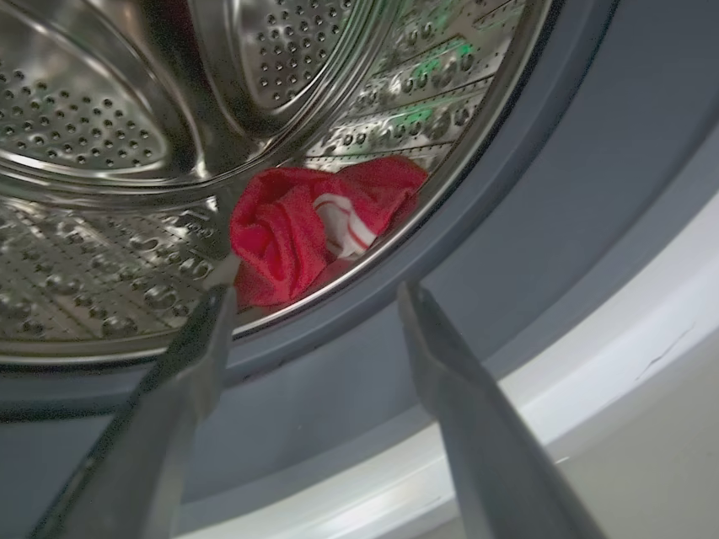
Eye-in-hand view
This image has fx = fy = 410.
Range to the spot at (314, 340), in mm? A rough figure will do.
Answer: 228 mm
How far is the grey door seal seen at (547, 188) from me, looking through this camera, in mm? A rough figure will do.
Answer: 183 mm
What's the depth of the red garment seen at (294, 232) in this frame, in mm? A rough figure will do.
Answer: 260 mm
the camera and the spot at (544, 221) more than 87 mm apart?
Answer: Yes
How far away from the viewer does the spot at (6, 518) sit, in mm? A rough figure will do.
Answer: 127 mm
